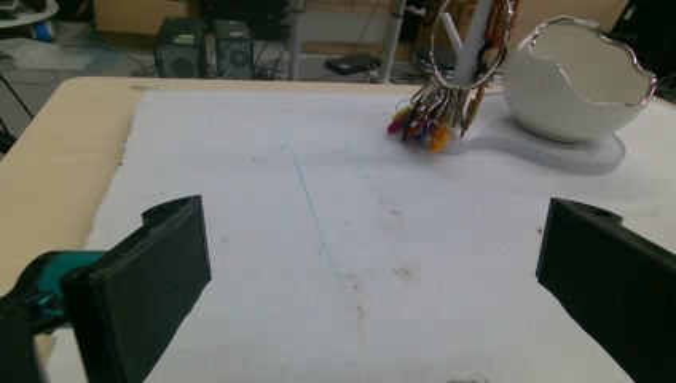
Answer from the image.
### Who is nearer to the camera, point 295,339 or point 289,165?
I'd say point 295,339.

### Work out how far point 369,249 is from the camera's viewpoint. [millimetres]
227 millimeters, roughly.

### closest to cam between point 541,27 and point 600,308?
Should be point 600,308.

